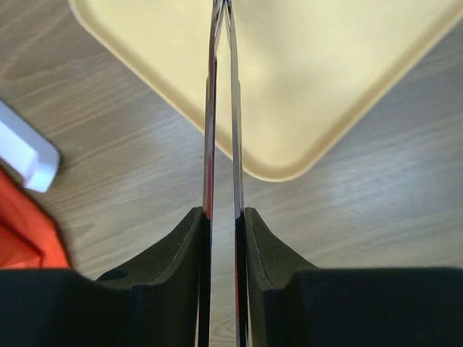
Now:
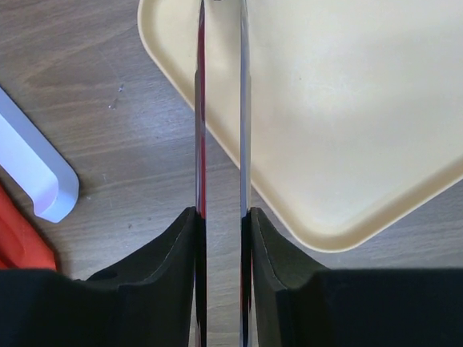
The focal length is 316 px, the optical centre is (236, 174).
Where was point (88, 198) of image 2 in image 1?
[71, 169]
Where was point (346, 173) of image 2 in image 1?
[287, 101]
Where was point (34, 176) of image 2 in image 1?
[21, 155]
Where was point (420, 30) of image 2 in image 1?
out of view
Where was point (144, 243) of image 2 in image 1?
[125, 202]
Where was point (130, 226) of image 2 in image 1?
[110, 189]
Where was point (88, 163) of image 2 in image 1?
[65, 139]
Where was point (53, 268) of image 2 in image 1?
[54, 235]
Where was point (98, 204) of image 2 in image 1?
[80, 174]
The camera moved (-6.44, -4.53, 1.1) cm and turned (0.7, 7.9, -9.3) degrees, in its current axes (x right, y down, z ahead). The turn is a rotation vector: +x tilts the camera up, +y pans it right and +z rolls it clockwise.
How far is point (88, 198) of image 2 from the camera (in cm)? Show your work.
In image 1: (71, 169)
Lens distortion: small
Corrected for the turn = (71, 169) rotated by (-0.7, -7.9, 9.3) degrees = (14, 140)
Disparity in x = 14 − 88 = -74 px
Pixels from centre = 14 − 236 = -222 px
Depth = (focal length × move right − pixels from centre × move ahead) ÷ disparity = (316 × (-6.44) − (-222) × 1.1) ÷ (-74) = (-2035.04 − (-244.2)) ÷ (-74) = -1790.84 ÷ (-74) = 24.2 cm
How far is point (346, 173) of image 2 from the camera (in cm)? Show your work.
In image 1: (287, 101)
Lens distortion: small
Corrected for the turn = (287, 101) rotated by (-0.7, -7.9, 9.3) degrees = (254, 112)
Disparity in x = 254 − 346 = -92 px
Pixels from centre = 254 − 236 = 18 px
Depth = (focal length × move right − pixels from centre × move ahead) ÷ disparity = (316 × (-6.44) − 18 × 1.1) ÷ (-92) = (-2035.04 − 19.8) ÷ (-92) = -2054.84 ÷ (-92) = 22.3 cm
